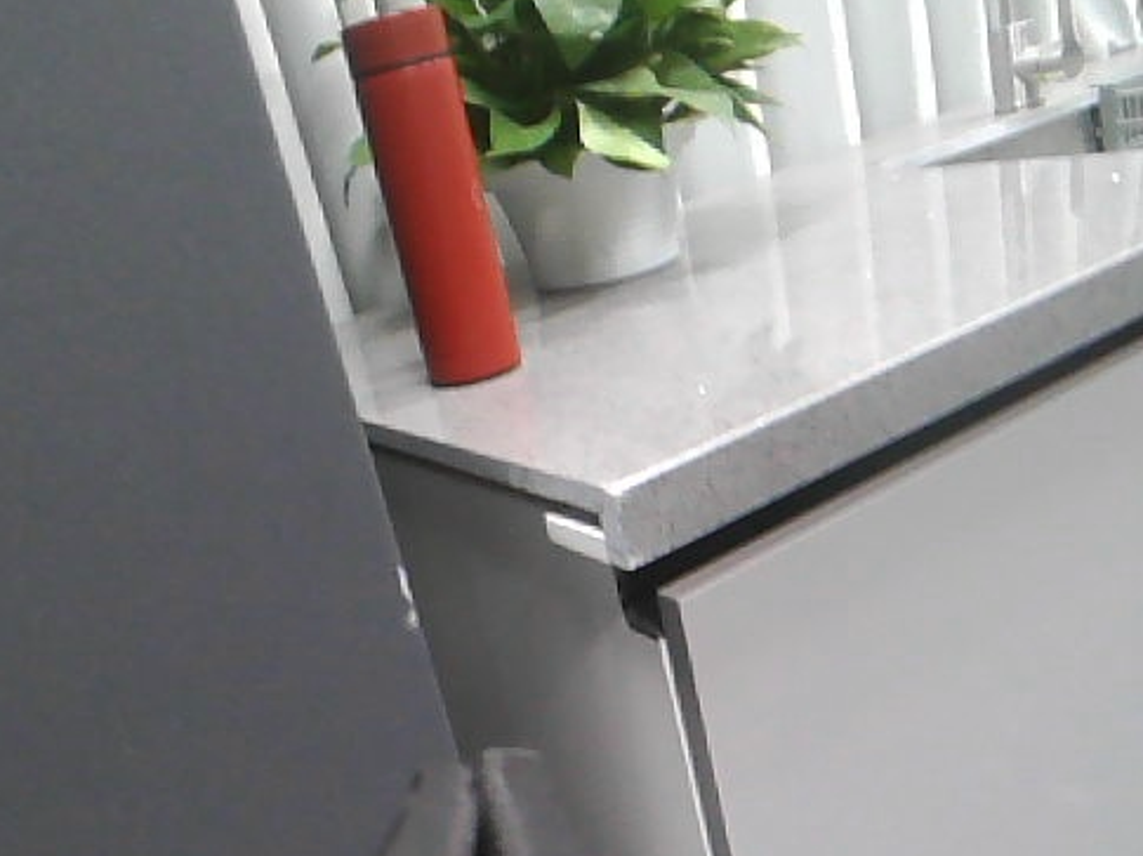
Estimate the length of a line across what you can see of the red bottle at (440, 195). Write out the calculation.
Actual size ≈ 6.9 cm
Edges: (388, 208), (482, 186)
Size in the image = √((482 - 388)² + (208 - 186)²) = 97 px
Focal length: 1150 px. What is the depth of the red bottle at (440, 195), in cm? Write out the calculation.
Distance = focal length · actual size / size in the image = 1150 · 6.9 / 97 = 81.8 cm
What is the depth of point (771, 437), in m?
0.637
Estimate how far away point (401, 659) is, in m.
0.474
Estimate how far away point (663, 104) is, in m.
0.948
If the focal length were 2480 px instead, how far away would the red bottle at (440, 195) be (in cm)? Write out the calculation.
Distance = focal length · actual size / size in the image = 2480 · 6.9 / 97 = 176.4 cm
